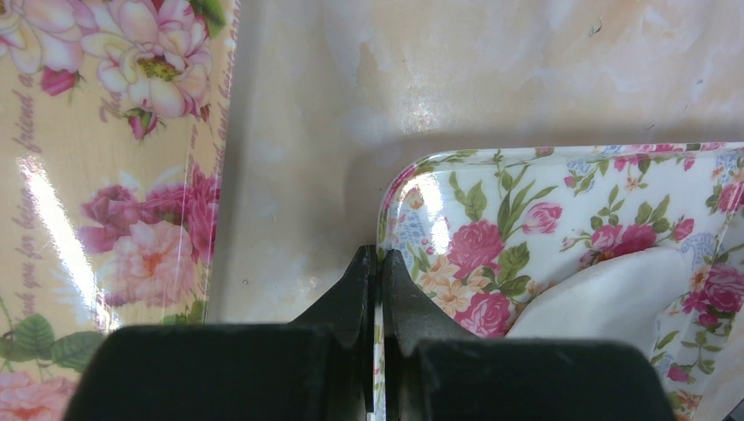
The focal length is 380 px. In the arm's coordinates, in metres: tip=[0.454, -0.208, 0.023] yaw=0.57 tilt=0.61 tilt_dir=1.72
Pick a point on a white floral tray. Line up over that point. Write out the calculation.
White floral tray: pixel (502, 218)
Going straight down, the gripper lands at: (377, 258)
Offset right in the image ≈ 0.055 m
Offset up in the image ≈ 0.011 m
Image right, in the arm's axes = (cos(yaw), sin(yaw)) = (cos(0.57), sin(0.57)) = (0.842, 0.540)
Image up, in the arm's axes = (-sin(yaw), cos(yaw)) = (-0.540, 0.842)
Move = offset right × image right + offset up × image up = 0.055 × (0.842, 0.540) + 0.011 × (-0.540, 0.842) = (0.040, 0.039) m
Target = tip + move = (0.454, -0.208) + (0.040, 0.039) = (0.494, -0.169) m
Distance to move = √(0.040² + 0.039²) = 0.056 m
Lined up before the move (within 0.02 m)? 0.056 ≥ 0.02, so no
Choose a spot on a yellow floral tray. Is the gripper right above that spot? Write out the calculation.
Yellow floral tray: pixel (117, 65)
Going straight down, the gripper lands at: (377, 258)
Offset right in the image ≈ -0.076 m
Offset up in the image ≈ 0.070 m
Image right, in the arm's axes = (cos(yaw), sin(yaw)) = (cos(0.57), sin(0.57)) = (0.842, 0.540)
Image up, in the arm's axes = (-sin(yaw), cos(yaw)) = (-0.540, 0.842)
Move = offset right × image right + offset up × image up = -0.076 × (0.842, 0.540) + 0.070 × (-0.540, 0.842) = (-0.102, 0.018) m
Target = tip + move = (0.454, -0.208) + (-0.102, 0.018) = (0.352, -0.190) m
Distance to move = √((-0.102)² + 0.018²) = 0.104 m
Lined up (within 0.02 m)? 0.104 ≥ 0.02, so no
